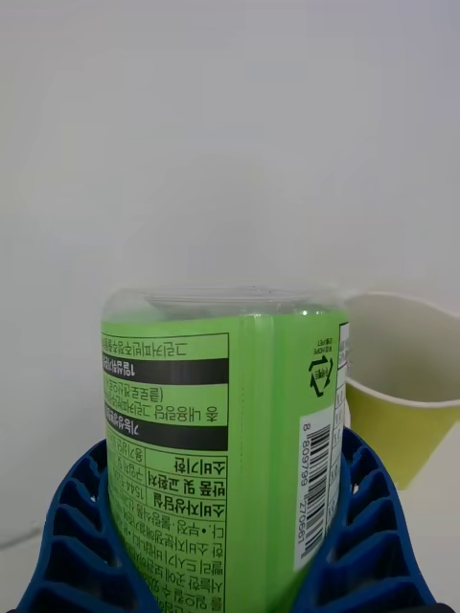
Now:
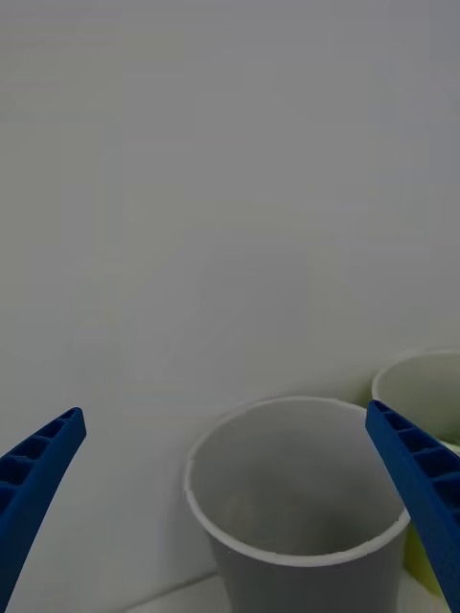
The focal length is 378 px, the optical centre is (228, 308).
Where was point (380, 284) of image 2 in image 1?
[333, 230]
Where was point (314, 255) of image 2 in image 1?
[275, 199]
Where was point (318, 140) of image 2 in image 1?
[296, 67]
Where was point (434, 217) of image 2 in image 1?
[393, 164]
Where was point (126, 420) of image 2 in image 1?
[73, 362]
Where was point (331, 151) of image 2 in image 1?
[307, 83]
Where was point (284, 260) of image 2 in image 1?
[244, 203]
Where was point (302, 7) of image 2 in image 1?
out of view
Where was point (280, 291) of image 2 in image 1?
[236, 236]
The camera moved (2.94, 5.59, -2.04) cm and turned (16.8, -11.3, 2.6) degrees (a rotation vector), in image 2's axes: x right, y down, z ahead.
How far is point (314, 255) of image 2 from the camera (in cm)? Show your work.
Match in image 1: (275, 199)
Lens distortion: small
Without the rotation = (275, 199) rotated by (-16.8, 11.3, -2.6) degrees = (348, 307)
Shift in y = 307 - 255 = 52 px
Pixels from centre = 307 - 308 = -1 px
Depth = (focal length · move down - pixels from centre · move ahead) / shift = (378 · 5.59 - (-1) · (-2.04)) / 52 = (2113.02 - 2.04) / 52 = 2110.98 / 52 = 40.6 cm
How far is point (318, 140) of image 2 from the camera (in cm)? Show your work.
Match in image 1: (296, 67)
Lens distortion: small
Without the rotation = (296, 67) rotated by (-16.8, 11.3, -2.6) degrees = (355, 190)
Shift in y = 190 - 140 = 50 px
Pixels from centre = 190 - 308 = -118 px
Depth = (focal length · move down - pixels from centre · move ahead) / shift = (378 · 5.59 - (-118) · (-2.04)) / 50 = (2113.02 - 240.72) / 50 = 1872.3 / 50 = 37.4 cm
